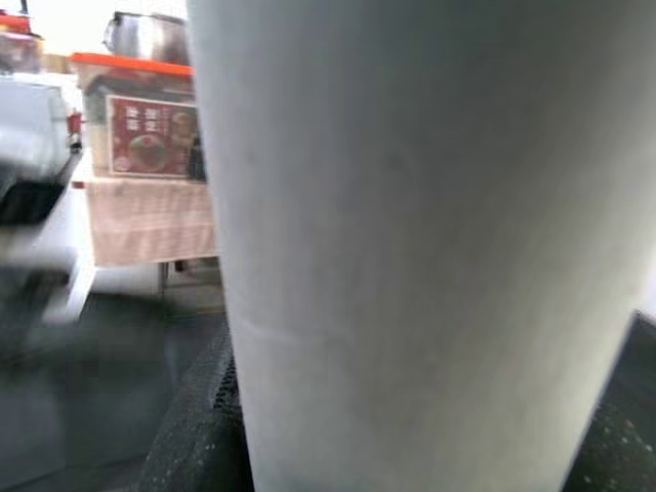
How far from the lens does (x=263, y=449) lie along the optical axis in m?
0.063

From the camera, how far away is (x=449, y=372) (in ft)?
0.170

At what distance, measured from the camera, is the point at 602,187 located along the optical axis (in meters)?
0.044

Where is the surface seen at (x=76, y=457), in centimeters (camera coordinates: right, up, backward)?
(-18.7, -16.1, -31.1)

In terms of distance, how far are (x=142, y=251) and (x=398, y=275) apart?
3.433ft

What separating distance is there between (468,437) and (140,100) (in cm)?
99.1

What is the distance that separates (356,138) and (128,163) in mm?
1006

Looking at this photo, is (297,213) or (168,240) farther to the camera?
(168,240)

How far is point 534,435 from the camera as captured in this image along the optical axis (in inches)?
2.29

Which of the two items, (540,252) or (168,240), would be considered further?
(168,240)

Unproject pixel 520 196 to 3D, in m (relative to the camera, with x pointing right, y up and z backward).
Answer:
(0.020, 0.005, -0.043)

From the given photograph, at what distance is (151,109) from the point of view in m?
0.904

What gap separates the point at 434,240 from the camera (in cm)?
4.6

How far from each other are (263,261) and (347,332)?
0.014 m

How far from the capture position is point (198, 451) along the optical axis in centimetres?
6.0

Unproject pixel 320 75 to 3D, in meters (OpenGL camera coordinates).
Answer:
(-0.001, 0.017, -0.043)

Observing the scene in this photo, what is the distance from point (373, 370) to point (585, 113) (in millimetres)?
37

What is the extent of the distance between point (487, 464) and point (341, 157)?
48 mm

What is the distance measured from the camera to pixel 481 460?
59 millimetres

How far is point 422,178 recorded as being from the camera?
4.4cm

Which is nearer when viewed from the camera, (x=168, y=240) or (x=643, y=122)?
(x=643, y=122)
